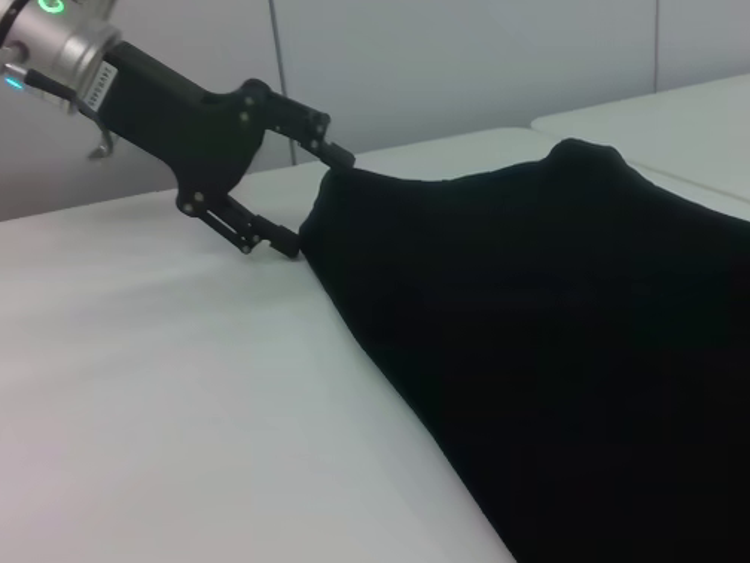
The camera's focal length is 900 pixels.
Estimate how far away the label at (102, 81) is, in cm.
50.9
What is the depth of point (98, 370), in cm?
45.4
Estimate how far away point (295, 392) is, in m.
0.416
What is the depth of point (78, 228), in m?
0.668
